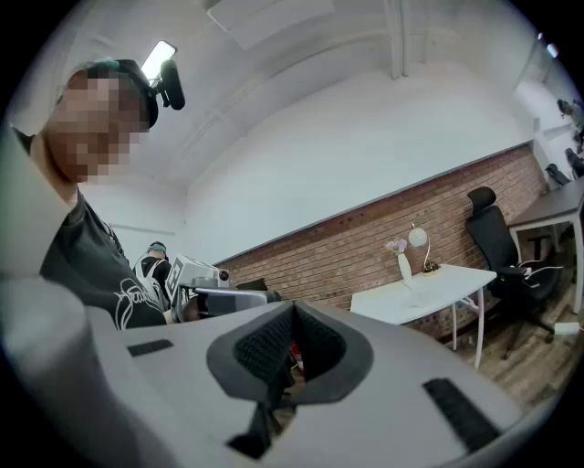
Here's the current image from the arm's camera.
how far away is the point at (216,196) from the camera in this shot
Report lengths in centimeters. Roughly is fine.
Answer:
193 centimeters
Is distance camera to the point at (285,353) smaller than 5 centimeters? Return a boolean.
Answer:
False
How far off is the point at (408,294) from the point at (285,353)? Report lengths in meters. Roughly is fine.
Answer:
0.99 meters
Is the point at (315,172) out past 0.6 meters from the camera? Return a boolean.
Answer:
True
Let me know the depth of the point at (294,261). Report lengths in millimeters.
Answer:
1392 millimeters
